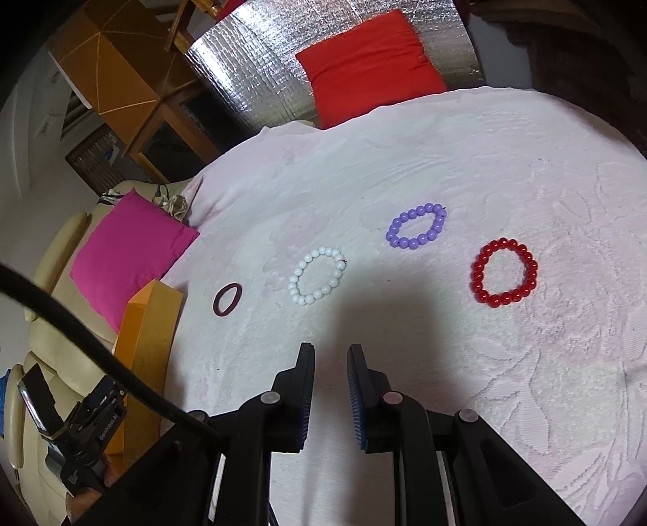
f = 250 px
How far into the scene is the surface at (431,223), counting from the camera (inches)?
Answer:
That's 8.5 inches.
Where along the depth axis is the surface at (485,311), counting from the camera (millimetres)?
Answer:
The depth is 150 millimetres.
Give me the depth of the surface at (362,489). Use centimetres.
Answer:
Somewhere near 12.4 centimetres.
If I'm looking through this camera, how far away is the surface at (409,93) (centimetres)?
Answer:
50.0 centimetres.
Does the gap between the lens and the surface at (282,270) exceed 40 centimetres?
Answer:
No
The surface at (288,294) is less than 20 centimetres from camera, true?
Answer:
No
